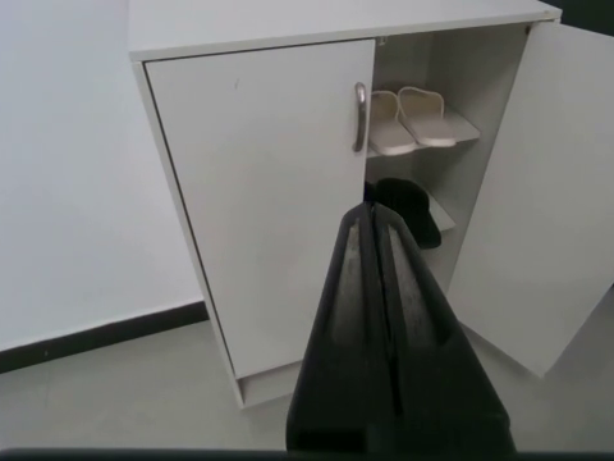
So how far is pixel (100, 218) from pixel (227, 132)? Report lengths in millimetres. Roughly is fine. Reply in plain English. The distance separating pixel (100, 218) and pixel (227, 132) is roughly 439 millimeters.
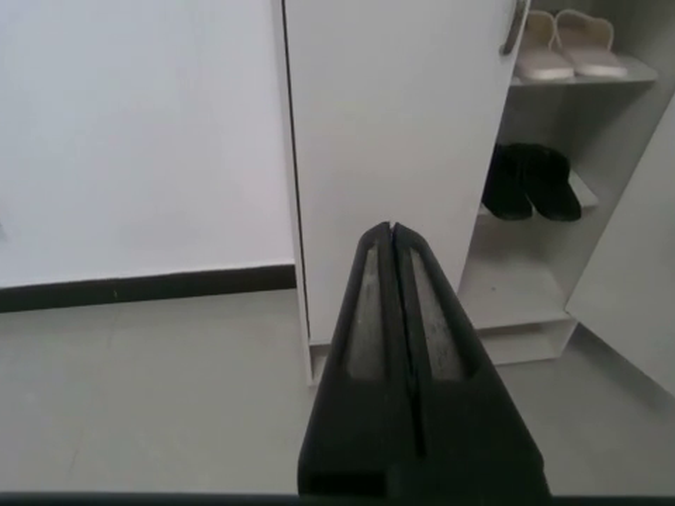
So how far is pixel (191, 453) from pixel (656, 333)? Report lengths in millimetres. Roughly is fine. Reply in plain English. The distance separating pixel (191, 453) and pixel (656, 333) is roughly 735 millimeters.
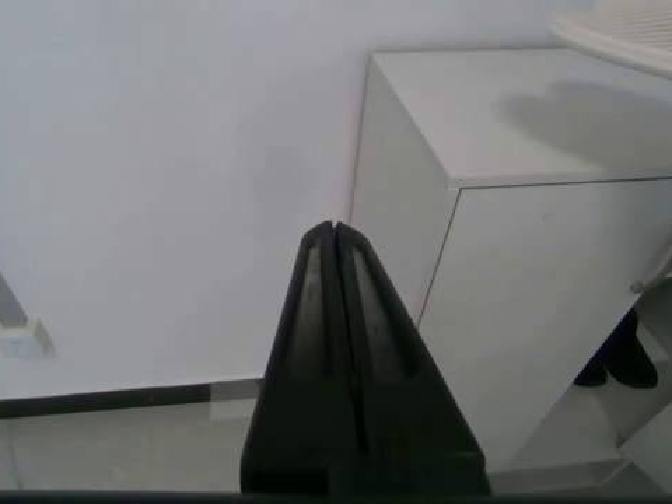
So how far is pixel (326, 63) from pixel (196, 462)? Report lengths in millimetres. Roughly is fine. Reply in plain English. The distance separating pixel (326, 63) and pixel (196, 462) is roughly 738 millimeters.
